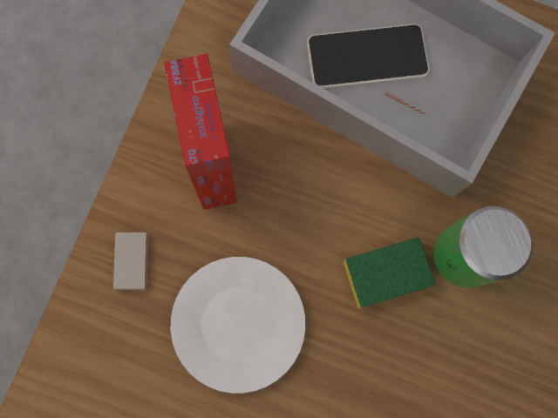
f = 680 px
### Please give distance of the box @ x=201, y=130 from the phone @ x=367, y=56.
Approx. 30.1 cm

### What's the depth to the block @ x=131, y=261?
Approx. 74.4 cm

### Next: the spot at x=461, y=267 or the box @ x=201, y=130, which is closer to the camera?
The box @ x=201, y=130

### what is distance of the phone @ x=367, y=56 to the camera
Approx. 80.5 cm

